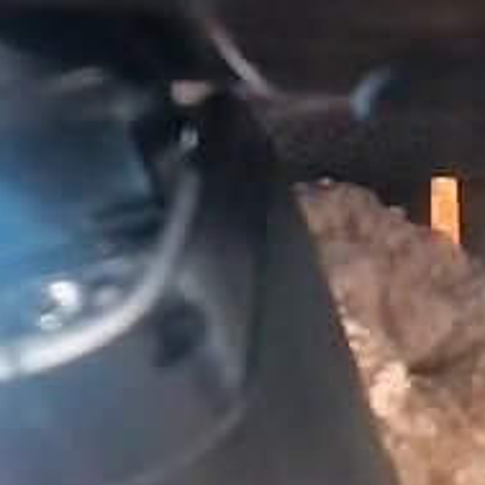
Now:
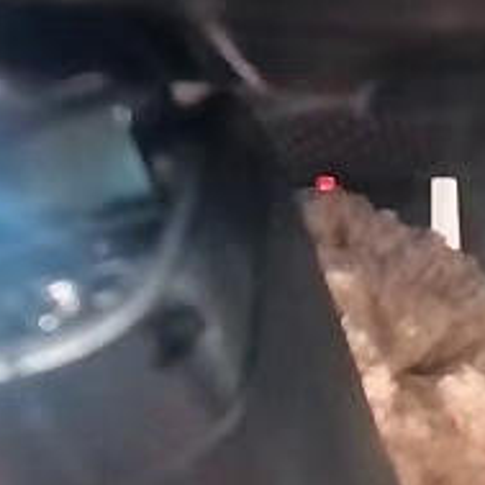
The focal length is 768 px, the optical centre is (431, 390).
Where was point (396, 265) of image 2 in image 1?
moved
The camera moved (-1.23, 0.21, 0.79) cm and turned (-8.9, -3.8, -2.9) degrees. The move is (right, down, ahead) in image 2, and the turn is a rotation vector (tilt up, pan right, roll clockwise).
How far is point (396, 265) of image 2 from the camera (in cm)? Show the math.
In image 1: it moved, so can't triangulate
Estimated depth: about 9.5 cm
